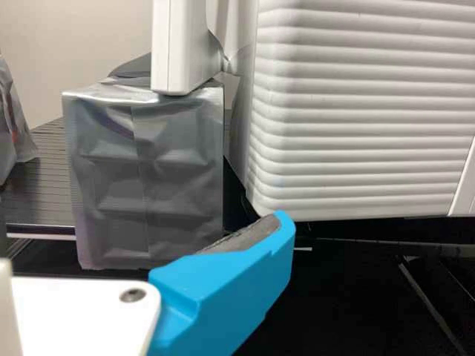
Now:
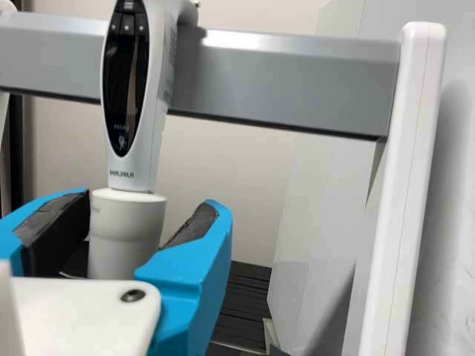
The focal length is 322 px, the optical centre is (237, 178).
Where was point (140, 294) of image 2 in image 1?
on the gripper
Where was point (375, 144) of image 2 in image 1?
out of view
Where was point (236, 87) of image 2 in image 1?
out of view
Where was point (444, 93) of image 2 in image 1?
out of view
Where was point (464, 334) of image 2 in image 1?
out of view
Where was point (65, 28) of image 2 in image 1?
out of view
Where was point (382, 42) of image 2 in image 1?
out of view
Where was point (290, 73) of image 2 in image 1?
out of view
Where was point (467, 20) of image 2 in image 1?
out of view
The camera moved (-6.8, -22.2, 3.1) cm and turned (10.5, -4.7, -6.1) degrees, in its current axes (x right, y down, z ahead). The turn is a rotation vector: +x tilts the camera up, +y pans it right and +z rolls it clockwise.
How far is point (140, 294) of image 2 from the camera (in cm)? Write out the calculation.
In image 1: it moves with the camera, so can't triangulate
Depth ≈ 6.7 cm
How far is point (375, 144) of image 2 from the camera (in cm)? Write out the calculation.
In image 1: out of view, so can't triangulate
Depth ≈ 18.4 cm
